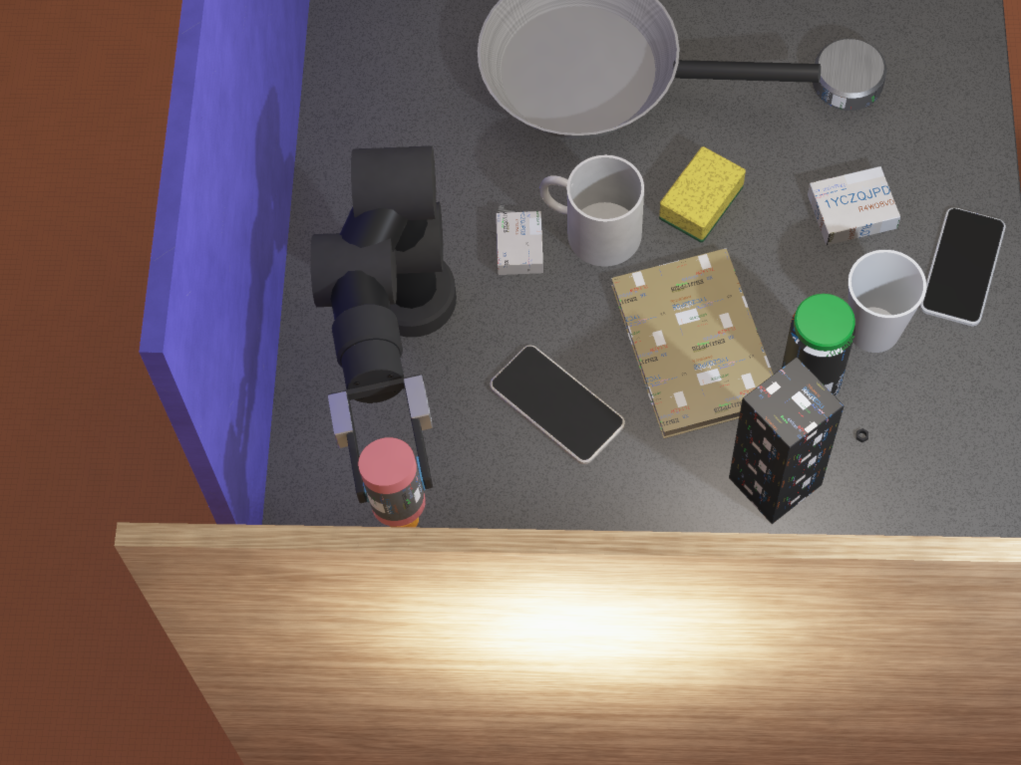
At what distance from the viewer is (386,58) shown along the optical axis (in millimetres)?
2434

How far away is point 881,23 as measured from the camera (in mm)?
2432

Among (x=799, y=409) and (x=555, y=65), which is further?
(x=555, y=65)

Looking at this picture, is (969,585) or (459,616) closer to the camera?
(969,585)

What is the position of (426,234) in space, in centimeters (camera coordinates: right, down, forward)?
(-8.9, -15.7, 212.2)

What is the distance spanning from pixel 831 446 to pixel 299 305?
633 millimetres

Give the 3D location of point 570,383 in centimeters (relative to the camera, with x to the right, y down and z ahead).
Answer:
(6.7, 0.2, 222.8)

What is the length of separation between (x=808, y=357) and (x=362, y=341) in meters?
0.478

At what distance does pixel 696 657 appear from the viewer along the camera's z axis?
1.805m

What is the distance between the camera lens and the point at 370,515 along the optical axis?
7.141 feet

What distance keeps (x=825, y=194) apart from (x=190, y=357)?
850 mm

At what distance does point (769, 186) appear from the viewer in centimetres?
233.8

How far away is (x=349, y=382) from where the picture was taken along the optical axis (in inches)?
77.42

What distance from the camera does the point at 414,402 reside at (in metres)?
1.949

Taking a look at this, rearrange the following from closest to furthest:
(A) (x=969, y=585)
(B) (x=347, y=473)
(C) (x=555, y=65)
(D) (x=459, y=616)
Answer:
(A) (x=969, y=585) < (D) (x=459, y=616) < (B) (x=347, y=473) < (C) (x=555, y=65)

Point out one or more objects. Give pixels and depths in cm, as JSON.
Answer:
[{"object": "box", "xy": [519, 243], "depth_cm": 228.9}, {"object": "bottle", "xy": [392, 482], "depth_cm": 185.1}]

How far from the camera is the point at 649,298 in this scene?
225.9 cm

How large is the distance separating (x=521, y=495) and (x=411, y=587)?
534 mm
